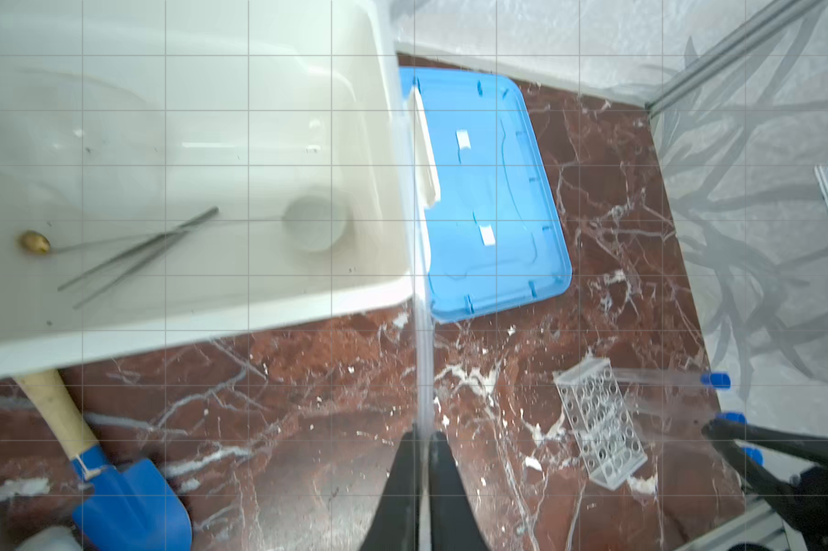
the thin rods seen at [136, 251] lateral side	left
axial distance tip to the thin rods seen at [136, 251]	0.220 meters
